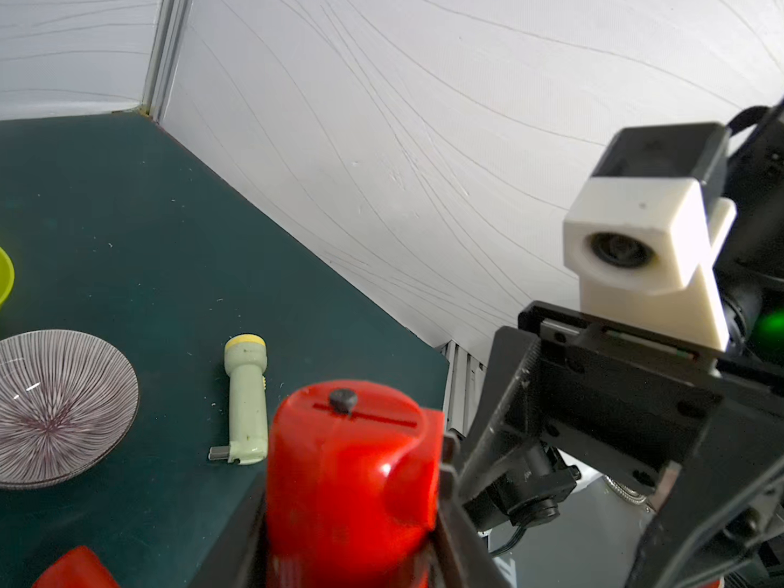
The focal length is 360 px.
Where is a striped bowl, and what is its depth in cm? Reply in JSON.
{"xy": [35, 411], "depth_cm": 28.2}
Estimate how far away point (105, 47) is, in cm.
56.7
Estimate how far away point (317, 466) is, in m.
0.07
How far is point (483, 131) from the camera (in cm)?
55.1
